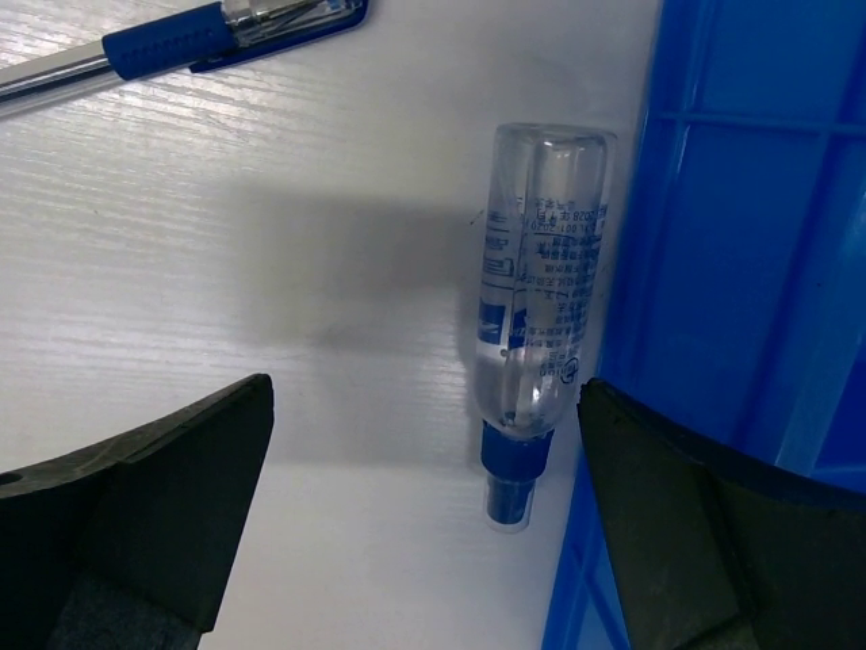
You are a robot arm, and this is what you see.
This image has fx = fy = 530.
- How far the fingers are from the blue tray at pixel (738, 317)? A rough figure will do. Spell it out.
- Eight centimetres
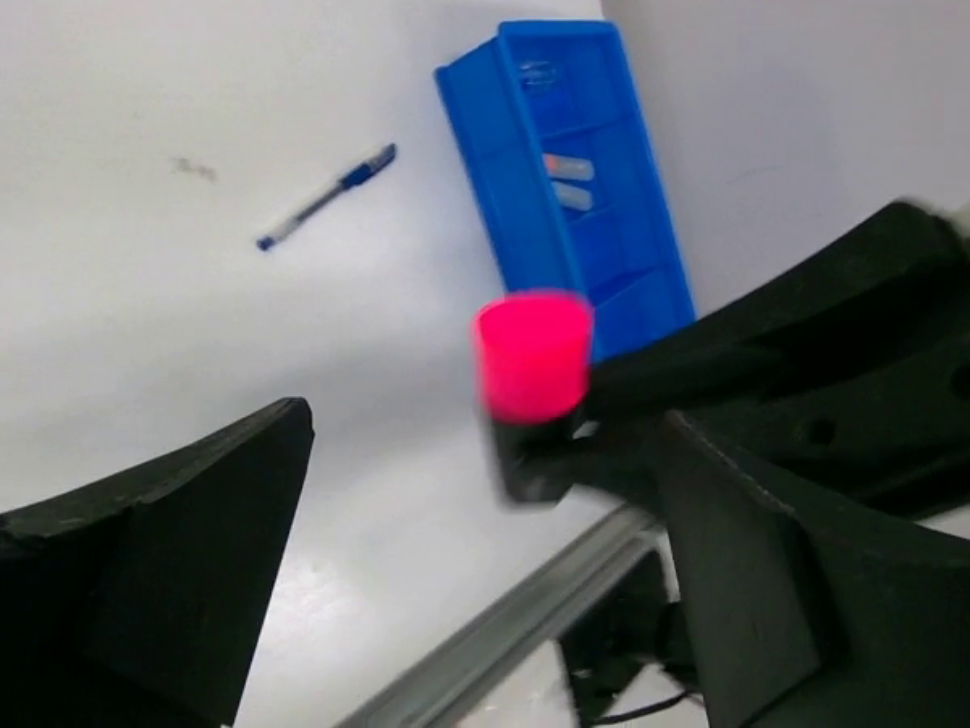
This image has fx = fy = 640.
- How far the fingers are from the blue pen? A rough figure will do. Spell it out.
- Thirty-nine centimetres
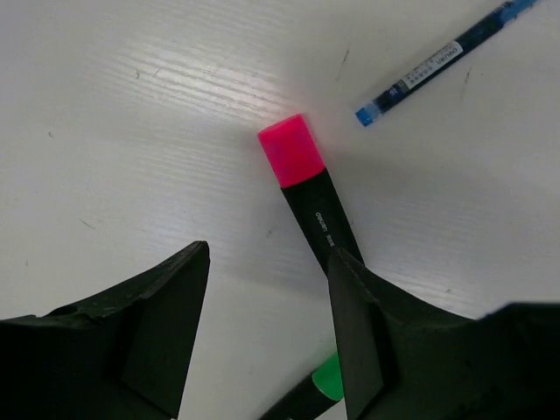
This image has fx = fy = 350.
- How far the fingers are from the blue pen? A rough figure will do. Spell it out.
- Sixteen centimetres
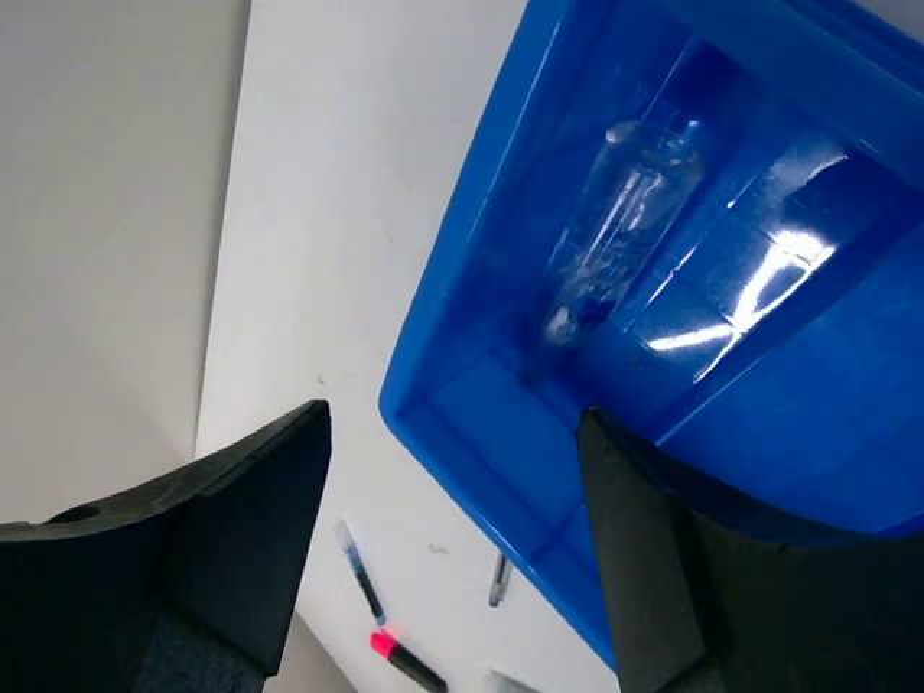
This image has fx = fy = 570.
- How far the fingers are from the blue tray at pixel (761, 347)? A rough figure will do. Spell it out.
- Twelve centimetres
